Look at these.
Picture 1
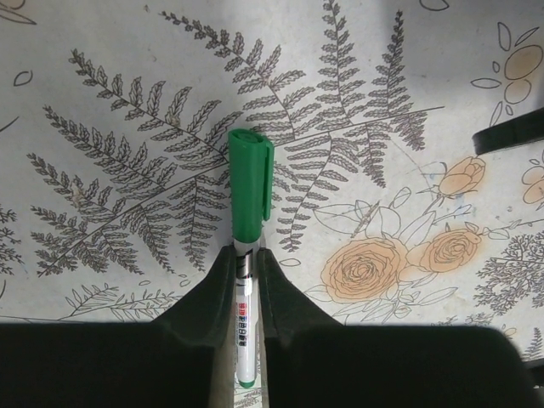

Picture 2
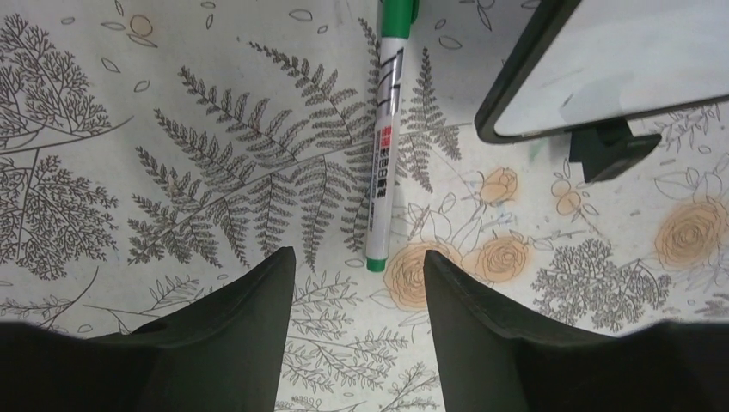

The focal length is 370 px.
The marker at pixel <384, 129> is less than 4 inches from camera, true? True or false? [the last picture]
False
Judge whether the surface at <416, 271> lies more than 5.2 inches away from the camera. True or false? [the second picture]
True
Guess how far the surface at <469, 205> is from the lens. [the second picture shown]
Depth: 6.9 inches.
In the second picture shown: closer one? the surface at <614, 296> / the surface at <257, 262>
The surface at <257, 262> is the nearer one.
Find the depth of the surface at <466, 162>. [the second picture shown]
Depth: 6.6 inches.
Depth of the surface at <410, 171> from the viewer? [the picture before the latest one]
It's about 5.6 inches away.
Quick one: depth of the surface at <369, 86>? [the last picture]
5.9 inches or so.
